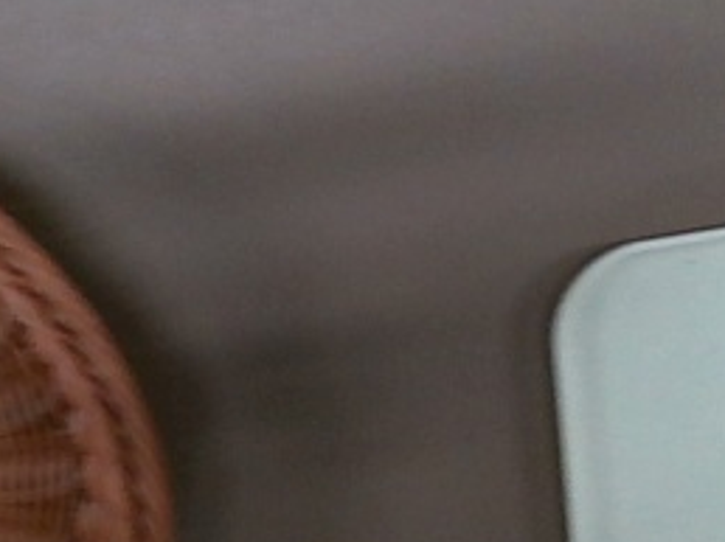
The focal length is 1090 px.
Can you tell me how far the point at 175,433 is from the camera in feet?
1.324

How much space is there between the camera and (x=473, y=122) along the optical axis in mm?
385

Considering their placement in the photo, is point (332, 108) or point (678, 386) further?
point (678, 386)

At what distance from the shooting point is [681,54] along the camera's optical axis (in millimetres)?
386

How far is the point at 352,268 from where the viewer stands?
39.4 centimetres

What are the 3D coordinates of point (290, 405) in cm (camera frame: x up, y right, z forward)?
(-5.1, -2.7, 40.5)

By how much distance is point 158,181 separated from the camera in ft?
1.245

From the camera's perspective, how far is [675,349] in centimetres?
41.1

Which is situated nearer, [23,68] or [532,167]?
[23,68]

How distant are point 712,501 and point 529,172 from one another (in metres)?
0.150

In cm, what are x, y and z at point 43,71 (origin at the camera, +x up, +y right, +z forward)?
(6.7, -10.8, 36.7)

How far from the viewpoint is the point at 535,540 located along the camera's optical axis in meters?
0.428

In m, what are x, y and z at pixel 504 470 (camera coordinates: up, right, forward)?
(-0.077, 0.054, 0.419)

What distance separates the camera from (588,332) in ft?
1.331

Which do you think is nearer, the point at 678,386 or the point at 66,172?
the point at 66,172

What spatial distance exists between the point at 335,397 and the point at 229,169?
93 millimetres

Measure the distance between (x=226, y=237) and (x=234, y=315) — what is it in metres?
0.029

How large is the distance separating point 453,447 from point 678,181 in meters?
0.125

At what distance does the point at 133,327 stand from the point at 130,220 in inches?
1.55

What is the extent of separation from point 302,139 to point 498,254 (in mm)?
81

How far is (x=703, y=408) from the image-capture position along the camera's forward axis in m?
0.418
